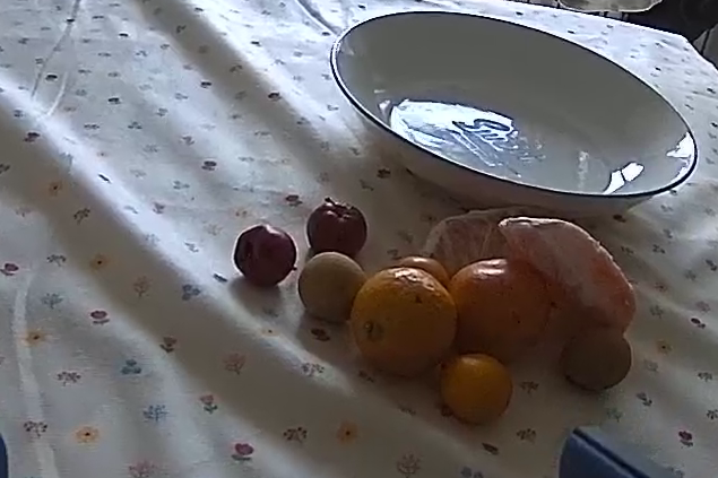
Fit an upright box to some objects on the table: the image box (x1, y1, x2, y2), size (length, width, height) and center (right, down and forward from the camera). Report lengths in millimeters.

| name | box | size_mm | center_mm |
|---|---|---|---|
| orange fruit | [440, 355, 512, 426] | [26, 17, 18] | [42, 56, 297] |
| orange fruit | [349, 267, 456, 376] | [36, 22, 36] | [15, 34, 304] |

